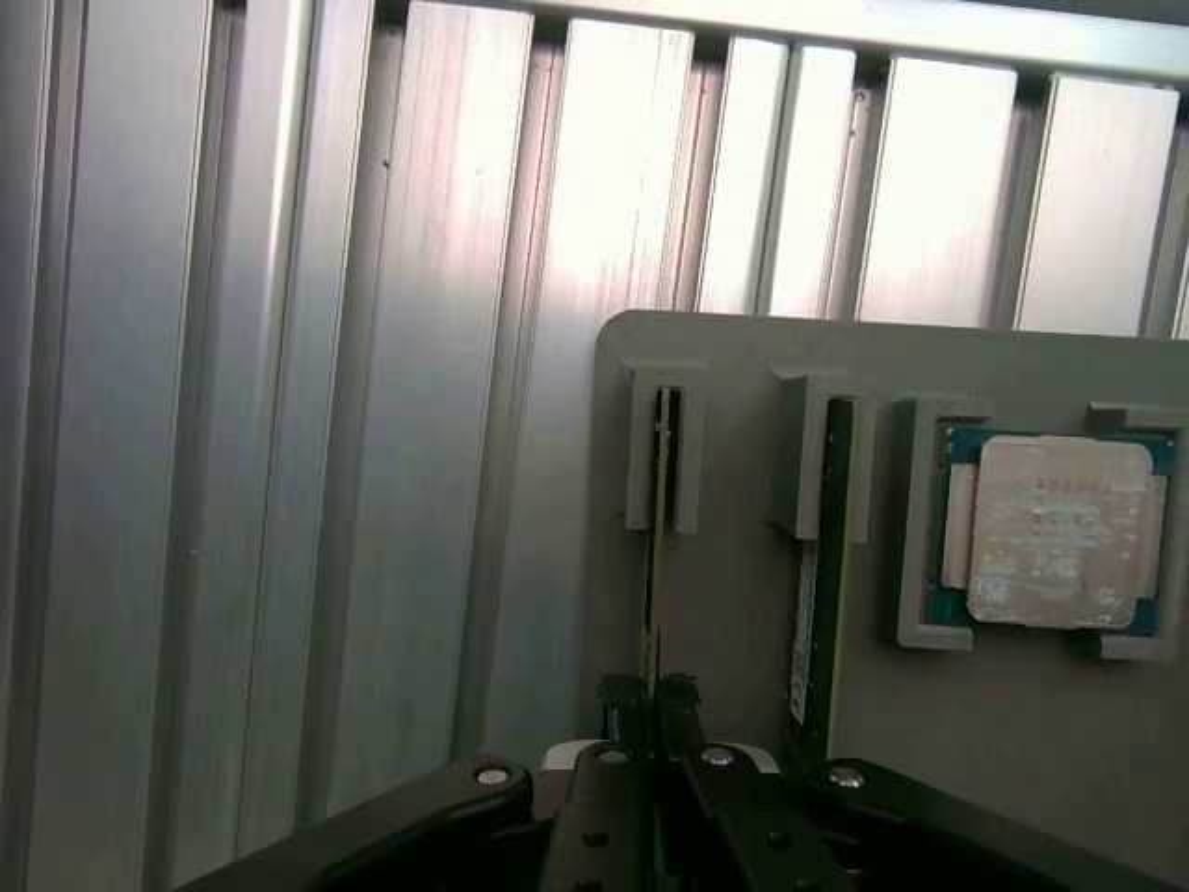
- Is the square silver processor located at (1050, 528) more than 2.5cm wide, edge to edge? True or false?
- True
